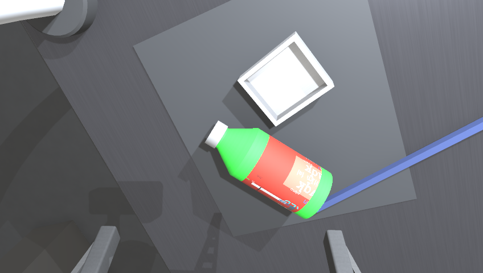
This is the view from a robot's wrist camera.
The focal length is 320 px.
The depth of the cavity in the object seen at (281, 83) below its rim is 1.6 cm.
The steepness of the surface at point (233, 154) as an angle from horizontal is 33°.
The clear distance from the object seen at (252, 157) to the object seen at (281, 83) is 1.3 cm.
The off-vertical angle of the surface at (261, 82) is 90°.
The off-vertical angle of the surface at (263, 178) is 87°.
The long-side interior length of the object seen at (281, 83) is 6.7 cm.
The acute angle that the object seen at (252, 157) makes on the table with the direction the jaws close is 30°.
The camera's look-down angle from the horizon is 62°.
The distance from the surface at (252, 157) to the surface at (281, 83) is 8.9 cm.
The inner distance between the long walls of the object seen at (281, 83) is 5.8 cm.
